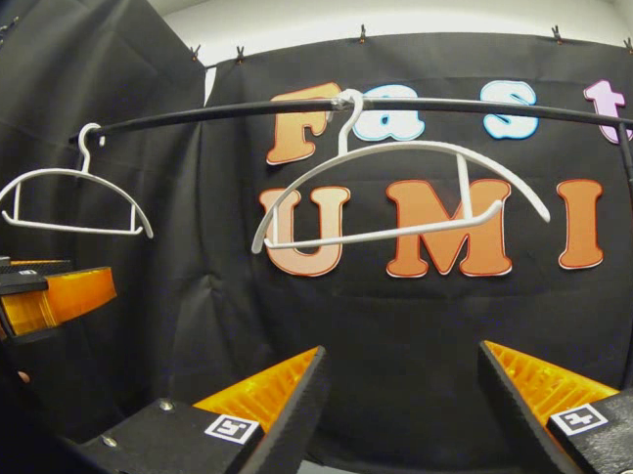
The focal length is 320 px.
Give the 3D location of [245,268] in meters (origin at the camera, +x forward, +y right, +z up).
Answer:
(1.161, -0.273, -0.136)

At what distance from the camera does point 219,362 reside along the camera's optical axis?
3.468 ft

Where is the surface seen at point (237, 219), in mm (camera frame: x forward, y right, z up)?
(1178, -307, 69)

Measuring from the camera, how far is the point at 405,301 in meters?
0.928

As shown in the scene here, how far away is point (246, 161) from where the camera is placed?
1.175 m

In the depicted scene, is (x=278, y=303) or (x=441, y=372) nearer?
(x=441, y=372)

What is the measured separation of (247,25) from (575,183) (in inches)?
79.41

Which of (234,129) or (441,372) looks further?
(234,129)

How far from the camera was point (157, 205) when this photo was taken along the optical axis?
1.010 m

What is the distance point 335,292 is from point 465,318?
42.4 cm

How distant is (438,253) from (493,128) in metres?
0.513

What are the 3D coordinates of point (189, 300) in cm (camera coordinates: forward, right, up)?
(106.4, -47.6, -26.7)

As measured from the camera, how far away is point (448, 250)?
0.878 metres

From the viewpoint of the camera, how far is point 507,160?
0.831 meters

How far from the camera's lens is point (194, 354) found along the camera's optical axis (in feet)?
3.307

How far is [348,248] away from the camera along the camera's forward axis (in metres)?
1.007

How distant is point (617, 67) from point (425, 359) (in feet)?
5.201

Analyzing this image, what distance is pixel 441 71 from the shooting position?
3.152 ft

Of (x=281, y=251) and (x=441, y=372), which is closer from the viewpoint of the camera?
(x=441, y=372)

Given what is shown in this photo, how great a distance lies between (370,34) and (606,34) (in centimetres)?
192.4

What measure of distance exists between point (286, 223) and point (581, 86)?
50.88 inches
